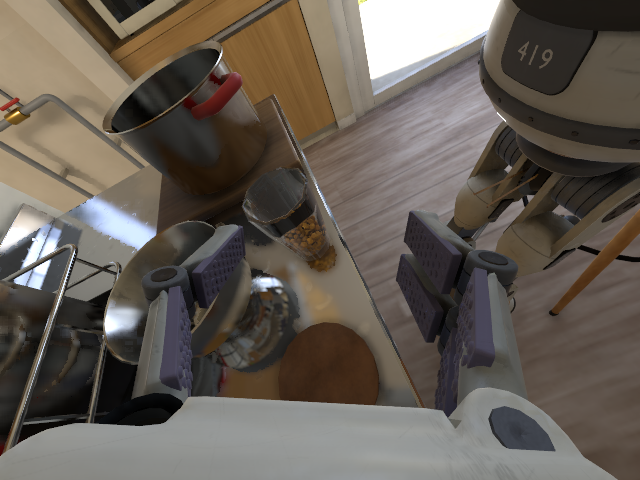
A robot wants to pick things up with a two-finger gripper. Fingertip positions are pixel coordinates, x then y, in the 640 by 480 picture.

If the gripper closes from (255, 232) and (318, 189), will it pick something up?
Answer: Yes

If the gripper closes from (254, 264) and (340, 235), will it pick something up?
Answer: No

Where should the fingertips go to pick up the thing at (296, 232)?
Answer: [[253, 238], [322, 187]]

